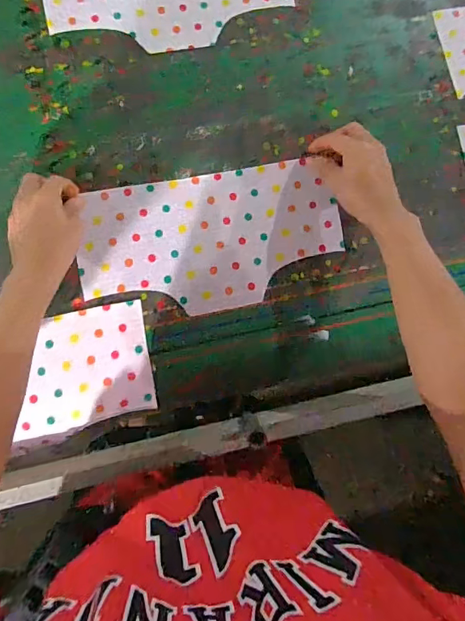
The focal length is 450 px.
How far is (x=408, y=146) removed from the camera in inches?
23.52

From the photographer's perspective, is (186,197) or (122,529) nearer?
(122,529)

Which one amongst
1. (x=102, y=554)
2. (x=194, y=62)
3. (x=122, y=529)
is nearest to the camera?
(x=102, y=554)

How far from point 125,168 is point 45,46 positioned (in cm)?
18.3

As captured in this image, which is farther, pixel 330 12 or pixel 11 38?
pixel 330 12

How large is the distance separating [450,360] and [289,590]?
253 millimetres

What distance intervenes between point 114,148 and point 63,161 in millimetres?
64

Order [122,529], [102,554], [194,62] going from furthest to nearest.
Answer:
[194,62]
[122,529]
[102,554]

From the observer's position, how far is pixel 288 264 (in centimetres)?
57.3

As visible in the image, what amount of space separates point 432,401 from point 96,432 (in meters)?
0.366

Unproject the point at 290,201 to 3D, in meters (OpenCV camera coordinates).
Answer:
(0.073, -0.142, 0.564)

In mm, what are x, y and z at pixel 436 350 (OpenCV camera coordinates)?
(198, 33, 470)

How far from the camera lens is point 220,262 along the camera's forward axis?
55.5 cm

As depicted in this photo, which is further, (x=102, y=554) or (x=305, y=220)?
(x=305, y=220)

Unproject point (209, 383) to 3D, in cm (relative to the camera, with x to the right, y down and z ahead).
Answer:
(-3.0, 8.1, 56.3)

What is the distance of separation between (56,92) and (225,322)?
0.352 metres

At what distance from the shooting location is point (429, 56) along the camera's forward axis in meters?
0.591

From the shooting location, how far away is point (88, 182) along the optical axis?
52.6cm

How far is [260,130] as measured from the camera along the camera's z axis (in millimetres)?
555

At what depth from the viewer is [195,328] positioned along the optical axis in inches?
21.92

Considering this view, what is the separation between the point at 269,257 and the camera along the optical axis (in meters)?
0.567

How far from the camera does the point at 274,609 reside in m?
0.310

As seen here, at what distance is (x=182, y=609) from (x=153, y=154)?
44.4 centimetres
